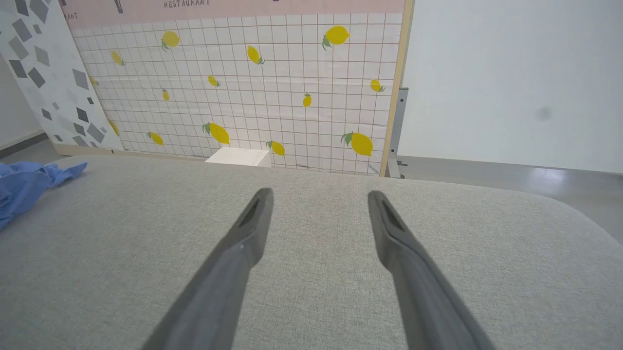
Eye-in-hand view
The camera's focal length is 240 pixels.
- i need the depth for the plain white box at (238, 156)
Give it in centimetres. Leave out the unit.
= 96.9
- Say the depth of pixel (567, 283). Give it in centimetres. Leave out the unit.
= 24.1
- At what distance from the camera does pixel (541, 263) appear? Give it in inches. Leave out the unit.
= 10.3
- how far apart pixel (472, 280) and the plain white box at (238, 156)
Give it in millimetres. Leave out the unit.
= 879
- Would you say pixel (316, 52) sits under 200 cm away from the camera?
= Yes
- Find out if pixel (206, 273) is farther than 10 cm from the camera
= No
